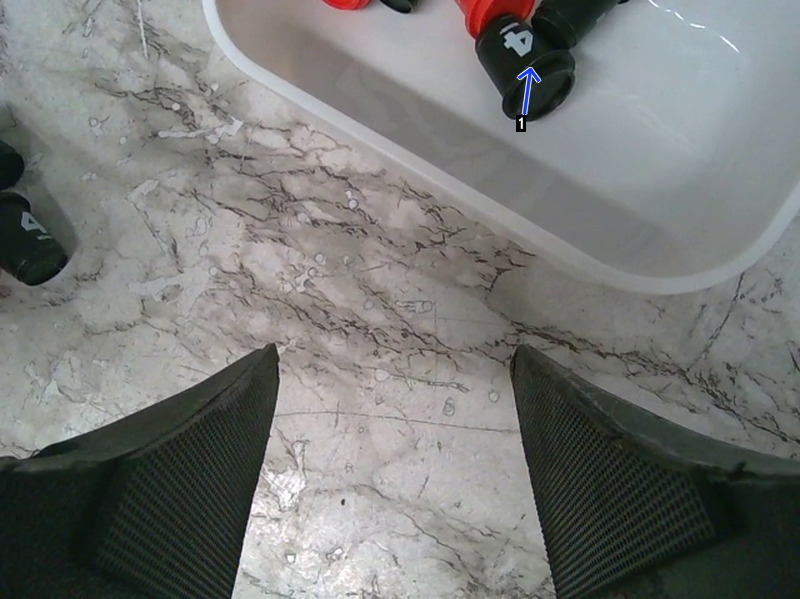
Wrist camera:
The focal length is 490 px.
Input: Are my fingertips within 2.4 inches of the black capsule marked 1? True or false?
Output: false
